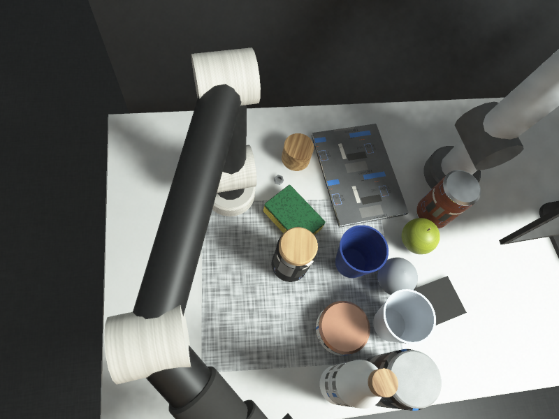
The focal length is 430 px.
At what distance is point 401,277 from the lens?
70.6 cm

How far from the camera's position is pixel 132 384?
66.2 cm

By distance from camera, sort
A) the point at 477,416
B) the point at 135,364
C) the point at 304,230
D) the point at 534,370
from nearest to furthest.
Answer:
the point at 135,364 < the point at 304,230 < the point at 534,370 < the point at 477,416

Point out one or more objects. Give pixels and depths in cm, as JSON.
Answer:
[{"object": "can", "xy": [449, 198], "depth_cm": 71.3}, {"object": "tile", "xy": [442, 299], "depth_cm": 76.0}, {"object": "ball", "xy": [397, 275], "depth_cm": 70.7}, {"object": "cup", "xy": [405, 318], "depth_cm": 73.5}]

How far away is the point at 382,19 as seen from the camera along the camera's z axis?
93.3cm

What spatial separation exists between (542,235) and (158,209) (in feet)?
2.130

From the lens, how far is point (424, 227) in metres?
0.751

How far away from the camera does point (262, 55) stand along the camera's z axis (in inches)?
38.95

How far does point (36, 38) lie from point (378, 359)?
1756 millimetres

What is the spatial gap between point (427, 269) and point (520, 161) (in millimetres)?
336

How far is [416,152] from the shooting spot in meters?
0.882

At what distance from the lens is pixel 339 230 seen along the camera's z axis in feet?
2.615

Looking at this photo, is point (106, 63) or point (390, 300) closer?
point (390, 300)

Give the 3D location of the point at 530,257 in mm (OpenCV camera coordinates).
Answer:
(476, 91, 817)

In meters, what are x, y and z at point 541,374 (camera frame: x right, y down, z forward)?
(0.447, 0.282, 0.734)

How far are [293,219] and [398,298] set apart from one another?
0.723 ft

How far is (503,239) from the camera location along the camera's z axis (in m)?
0.693
